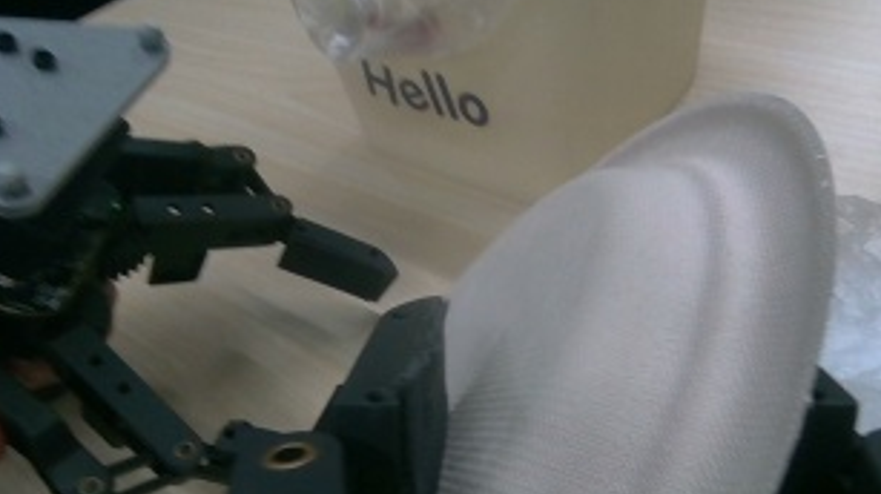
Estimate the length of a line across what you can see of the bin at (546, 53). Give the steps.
Actual span ≈ 16.9 cm
Edge pixels: (340, 76), (693, 76)
Apparent span = 693 - 340 = 353 px
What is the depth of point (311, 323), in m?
0.250
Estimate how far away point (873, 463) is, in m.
0.065
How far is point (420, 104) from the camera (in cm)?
26.8
